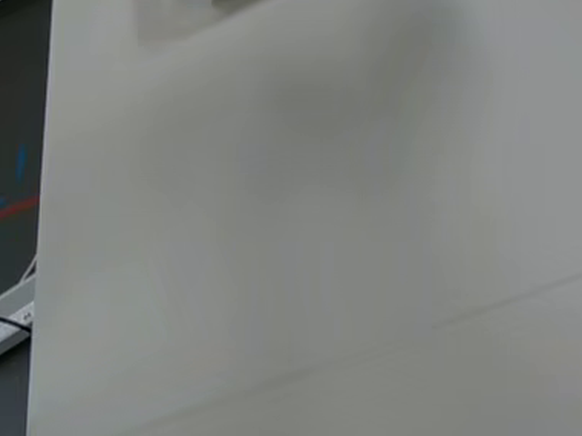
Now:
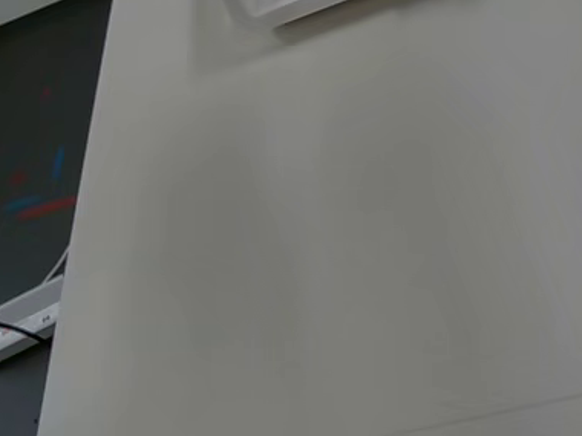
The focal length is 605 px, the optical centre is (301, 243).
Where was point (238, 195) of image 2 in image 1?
[193, 160]
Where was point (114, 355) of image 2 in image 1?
[92, 320]
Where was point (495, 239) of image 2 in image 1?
[431, 170]
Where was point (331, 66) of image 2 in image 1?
[270, 30]
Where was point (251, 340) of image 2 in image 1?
[218, 289]
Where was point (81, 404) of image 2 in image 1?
[67, 368]
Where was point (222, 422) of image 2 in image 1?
[199, 365]
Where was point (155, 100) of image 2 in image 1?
[105, 81]
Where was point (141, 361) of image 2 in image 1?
[119, 322]
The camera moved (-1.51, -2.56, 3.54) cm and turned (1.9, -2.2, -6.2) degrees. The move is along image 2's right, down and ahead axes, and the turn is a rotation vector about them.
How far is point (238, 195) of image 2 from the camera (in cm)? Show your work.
Same point in image 1: (193, 160)
Lens distortion: small
With the camera's turn undone = (193, 160) rotated by (-1.9, 2.2, 6.2) degrees = (226, 171)
Shift in y = 171 - 195 = -24 px
Pixels from centre = 171 - 243 = -72 px
Depth = (focal length × move down - pixels from centre × move ahead) / shift = (605 × (-2.56) - (-72) × 3.54) / (-24) = (-1548.8 - (-254.88)) / (-24) = -1293.92 / (-24) = 53.9 cm
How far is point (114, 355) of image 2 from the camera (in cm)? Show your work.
Same point in image 1: (92, 320)
Lens distortion: small
With the camera's turn undone = (92, 320) rotated by (-1.9, 2.2, 6.2) degrees = (109, 318)
Shift in y = 318 - 355 = -37 px
Pixels from centre = 318 - 243 = 75 px
Depth = (focal length × move down - pixels from centre × move ahead) / shift = (605 × (-2.56) - 75 × 3.54) / (-37) = (-1548.8 - 265.5) / (-37) = -1814.3 / (-37) = 49.0 cm
